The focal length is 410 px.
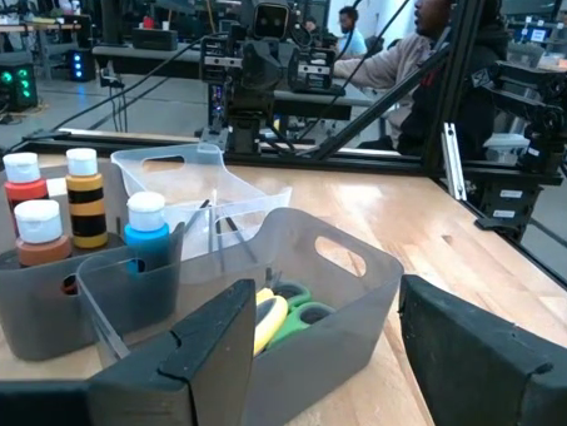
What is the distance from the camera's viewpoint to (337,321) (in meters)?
0.24

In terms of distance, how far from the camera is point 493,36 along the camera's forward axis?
2.531 ft

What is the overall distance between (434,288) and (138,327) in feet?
0.92

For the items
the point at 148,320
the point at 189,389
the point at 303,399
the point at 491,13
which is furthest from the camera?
the point at 491,13

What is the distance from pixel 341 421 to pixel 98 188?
1.044ft

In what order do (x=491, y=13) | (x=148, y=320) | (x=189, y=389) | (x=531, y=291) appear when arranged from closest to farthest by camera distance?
(x=189, y=389), (x=148, y=320), (x=531, y=291), (x=491, y=13)

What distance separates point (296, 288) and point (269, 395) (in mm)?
139

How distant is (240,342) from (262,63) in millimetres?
496

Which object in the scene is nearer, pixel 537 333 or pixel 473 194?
pixel 537 333

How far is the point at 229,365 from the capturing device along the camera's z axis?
7.9 cm

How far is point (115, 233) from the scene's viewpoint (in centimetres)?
45.5

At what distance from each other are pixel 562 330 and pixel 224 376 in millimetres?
404

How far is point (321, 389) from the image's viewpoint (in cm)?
27.2

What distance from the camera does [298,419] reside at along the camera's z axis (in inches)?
10.43

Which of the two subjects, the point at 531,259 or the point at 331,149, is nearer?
the point at 531,259

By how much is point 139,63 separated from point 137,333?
1132 mm

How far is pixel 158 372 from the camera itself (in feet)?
0.19

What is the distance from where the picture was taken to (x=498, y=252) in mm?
498

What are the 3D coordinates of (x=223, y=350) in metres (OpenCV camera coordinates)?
(-0.011, 0.025, 0.074)

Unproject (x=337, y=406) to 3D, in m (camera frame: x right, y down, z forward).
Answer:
(0.037, 0.134, 0.276)

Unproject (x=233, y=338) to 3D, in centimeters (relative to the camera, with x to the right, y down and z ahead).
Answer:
(-1.0, 2.5, 8.1)

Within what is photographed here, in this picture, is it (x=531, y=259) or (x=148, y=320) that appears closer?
(x=148, y=320)

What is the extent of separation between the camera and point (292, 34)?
22.17 inches
